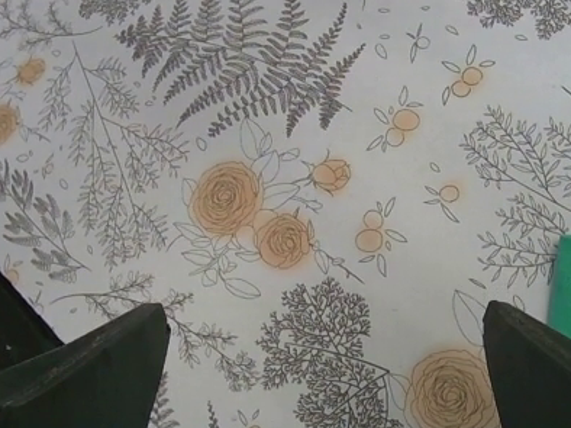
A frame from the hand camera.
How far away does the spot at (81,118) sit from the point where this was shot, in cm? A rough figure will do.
It's 35cm away.
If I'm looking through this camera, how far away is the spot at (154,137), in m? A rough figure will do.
0.33m from the camera.
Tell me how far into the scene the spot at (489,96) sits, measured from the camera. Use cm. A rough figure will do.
26cm or so.
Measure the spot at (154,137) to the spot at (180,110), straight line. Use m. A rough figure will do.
Somewhere around 0.02m.
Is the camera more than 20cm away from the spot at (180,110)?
Yes
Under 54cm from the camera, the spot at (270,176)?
Yes
